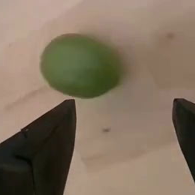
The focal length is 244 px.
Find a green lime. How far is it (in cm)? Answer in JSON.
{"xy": [81, 65], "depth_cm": 16.3}
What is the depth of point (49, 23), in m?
0.206
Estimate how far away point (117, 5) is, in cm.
19.1
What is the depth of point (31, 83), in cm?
22.2
